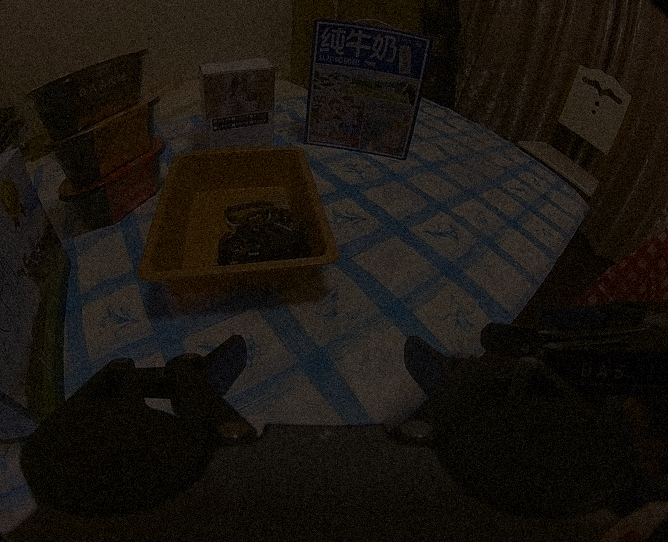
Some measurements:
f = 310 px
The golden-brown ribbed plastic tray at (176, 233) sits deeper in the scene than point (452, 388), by 12 inches.
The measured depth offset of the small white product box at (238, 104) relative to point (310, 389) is 9 inches.
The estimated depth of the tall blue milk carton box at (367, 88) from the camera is 21 inches.
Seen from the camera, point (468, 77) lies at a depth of 63 inches.
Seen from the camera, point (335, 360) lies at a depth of 12 inches.
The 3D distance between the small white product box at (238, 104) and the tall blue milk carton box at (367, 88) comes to 10 inches.
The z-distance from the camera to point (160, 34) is 33 inches.
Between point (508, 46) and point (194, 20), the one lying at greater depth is point (508, 46).
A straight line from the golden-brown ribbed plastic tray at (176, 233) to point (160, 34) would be 43 inches long.
